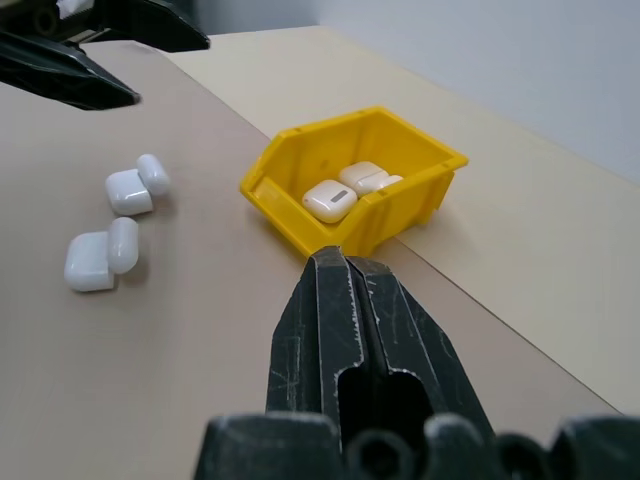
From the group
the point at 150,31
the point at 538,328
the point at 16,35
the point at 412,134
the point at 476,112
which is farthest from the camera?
the point at 476,112

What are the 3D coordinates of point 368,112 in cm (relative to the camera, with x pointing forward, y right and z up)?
(39.5, 5.5, 12.8)

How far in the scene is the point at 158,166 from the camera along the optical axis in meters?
0.34

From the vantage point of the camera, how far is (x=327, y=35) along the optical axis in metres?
0.79

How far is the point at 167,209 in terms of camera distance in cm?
34.5

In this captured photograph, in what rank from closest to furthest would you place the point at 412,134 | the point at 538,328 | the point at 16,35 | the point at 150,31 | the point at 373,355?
1. the point at 373,355
2. the point at 16,35
3. the point at 150,31
4. the point at 538,328
5. the point at 412,134

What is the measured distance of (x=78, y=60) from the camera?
184 millimetres

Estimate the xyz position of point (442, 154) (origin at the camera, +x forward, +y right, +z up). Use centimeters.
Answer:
(36.4, 11.9, 7.9)

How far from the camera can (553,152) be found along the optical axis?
1.799 feet

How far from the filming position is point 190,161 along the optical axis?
400mm

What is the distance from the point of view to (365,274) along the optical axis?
0.248 ft

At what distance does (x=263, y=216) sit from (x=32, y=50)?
20.4 centimetres

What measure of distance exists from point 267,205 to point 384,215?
0.10 m

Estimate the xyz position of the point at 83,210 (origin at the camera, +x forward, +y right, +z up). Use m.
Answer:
(0.328, -0.193, 0.025)

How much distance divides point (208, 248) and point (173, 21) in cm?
16.3

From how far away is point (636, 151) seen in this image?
1.621 ft

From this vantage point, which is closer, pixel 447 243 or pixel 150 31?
pixel 150 31

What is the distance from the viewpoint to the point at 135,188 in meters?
0.33

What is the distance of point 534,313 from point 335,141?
0.23 metres

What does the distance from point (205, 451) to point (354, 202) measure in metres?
0.34

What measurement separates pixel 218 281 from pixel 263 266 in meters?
0.04

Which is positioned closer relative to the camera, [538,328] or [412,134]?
[538,328]

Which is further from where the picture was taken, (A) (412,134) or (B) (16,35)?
(A) (412,134)
